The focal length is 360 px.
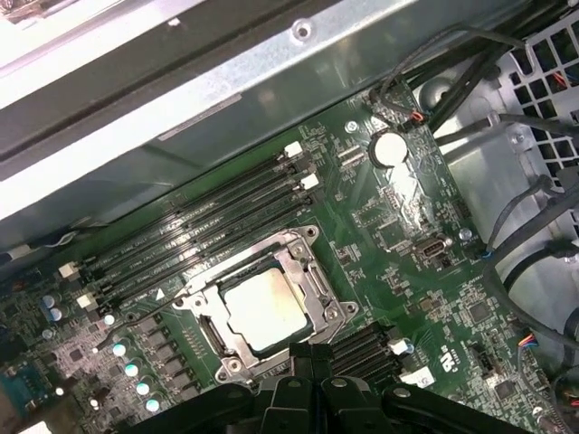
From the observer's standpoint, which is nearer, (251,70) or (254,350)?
(251,70)

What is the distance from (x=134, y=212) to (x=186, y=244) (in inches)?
1.53

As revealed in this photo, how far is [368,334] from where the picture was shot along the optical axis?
9.05 inches

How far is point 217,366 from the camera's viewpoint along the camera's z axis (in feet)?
0.768

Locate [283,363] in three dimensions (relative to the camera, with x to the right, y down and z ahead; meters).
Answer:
(-0.004, 0.091, 0.230)

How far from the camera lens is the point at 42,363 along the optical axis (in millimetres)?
229

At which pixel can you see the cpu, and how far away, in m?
(262,306), 0.223 m

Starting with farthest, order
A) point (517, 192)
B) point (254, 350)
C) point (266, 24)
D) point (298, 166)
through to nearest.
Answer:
point (517, 192)
point (254, 350)
point (298, 166)
point (266, 24)

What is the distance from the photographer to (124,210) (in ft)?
0.726

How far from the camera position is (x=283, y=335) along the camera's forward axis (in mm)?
226

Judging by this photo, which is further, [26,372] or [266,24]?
[26,372]

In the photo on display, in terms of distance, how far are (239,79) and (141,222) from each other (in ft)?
0.568

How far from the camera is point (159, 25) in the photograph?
71 mm

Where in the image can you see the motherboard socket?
(312, 271)

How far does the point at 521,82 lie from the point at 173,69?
23.5 cm

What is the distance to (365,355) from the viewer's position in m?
0.232

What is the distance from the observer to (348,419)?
92 mm

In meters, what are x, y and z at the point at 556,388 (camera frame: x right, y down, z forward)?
(0.184, 0.115, 0.244)

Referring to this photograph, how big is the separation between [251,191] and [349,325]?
0.356ft
